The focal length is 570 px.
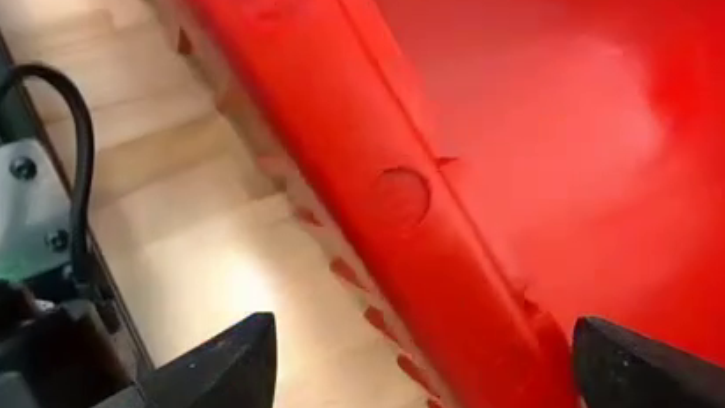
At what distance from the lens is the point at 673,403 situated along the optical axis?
2.89 inches

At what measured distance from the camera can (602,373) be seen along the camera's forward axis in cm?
9.1

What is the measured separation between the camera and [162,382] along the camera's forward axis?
0.07m

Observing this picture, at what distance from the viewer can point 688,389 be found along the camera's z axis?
7.1 centimetres
